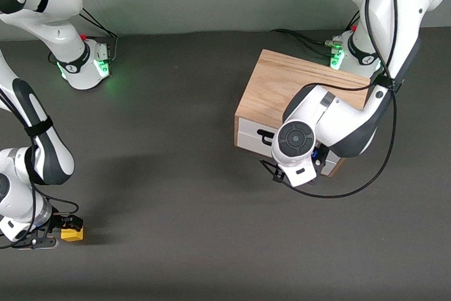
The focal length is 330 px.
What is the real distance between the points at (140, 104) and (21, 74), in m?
0.511
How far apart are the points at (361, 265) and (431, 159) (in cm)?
44.7
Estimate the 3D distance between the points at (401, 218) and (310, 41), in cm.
73.5
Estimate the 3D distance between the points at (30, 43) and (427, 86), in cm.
156.7
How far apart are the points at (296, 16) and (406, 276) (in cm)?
100.8
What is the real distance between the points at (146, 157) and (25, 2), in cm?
54.8
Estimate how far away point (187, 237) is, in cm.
105.3
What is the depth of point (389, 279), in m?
0.978
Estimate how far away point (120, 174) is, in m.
1.145
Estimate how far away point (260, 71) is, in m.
1.008
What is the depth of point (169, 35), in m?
1.343
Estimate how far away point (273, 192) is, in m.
1.095
